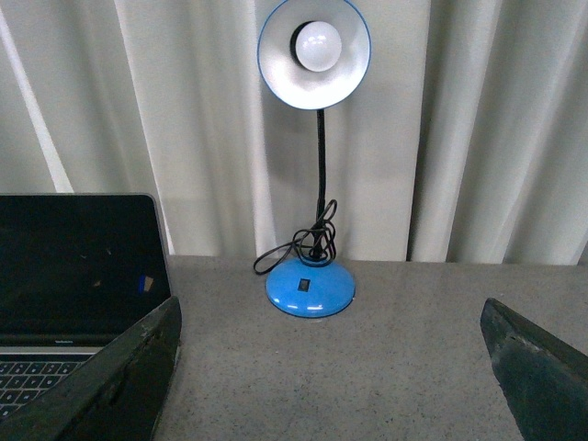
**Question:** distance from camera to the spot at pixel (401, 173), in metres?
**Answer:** The depth is 0.560m.

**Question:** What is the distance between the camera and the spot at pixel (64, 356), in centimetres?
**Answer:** About 45.3cm from the camera.

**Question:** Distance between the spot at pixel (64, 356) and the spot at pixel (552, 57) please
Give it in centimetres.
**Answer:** Close to 72.9cm.

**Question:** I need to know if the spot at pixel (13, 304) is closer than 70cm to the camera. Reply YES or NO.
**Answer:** YES

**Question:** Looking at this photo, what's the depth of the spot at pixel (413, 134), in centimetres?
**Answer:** It's roughly 52.8cm from the lens.

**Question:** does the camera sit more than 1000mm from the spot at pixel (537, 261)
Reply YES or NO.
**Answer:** NO

